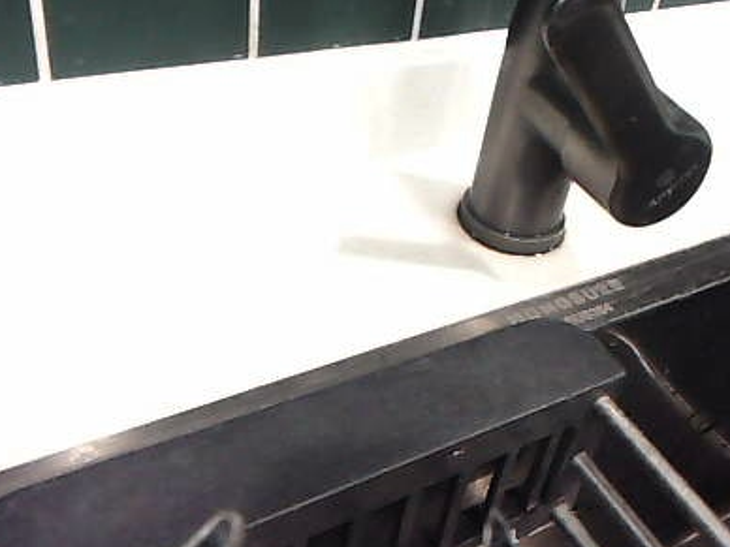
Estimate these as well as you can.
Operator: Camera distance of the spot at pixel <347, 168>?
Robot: Roughly 383 mm.
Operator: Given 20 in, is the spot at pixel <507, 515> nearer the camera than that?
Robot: Yes.
